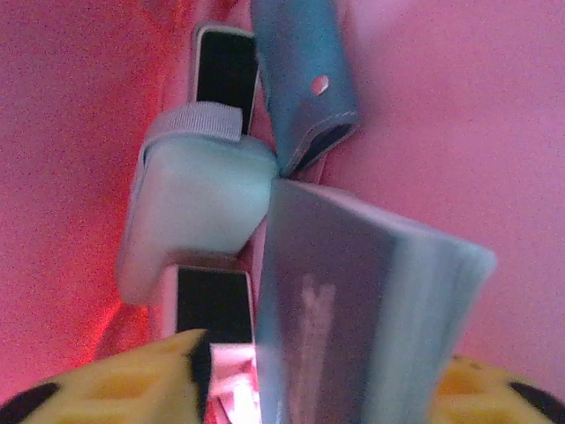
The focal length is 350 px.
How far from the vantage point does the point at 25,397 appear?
60 mm

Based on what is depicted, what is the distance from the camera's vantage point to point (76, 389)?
0.205ft

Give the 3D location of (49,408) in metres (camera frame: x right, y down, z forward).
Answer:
(-0.039, 0.033, 0.057)

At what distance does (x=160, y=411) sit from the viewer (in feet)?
0.201

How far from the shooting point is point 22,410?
57 millimetres

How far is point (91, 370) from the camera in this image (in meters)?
0.069

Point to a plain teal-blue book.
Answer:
(353, 301)

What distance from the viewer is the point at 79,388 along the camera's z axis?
6.3cm

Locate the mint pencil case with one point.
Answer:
[190, 213]

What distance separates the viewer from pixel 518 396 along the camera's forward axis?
2.33 inches

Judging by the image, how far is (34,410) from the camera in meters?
0.056
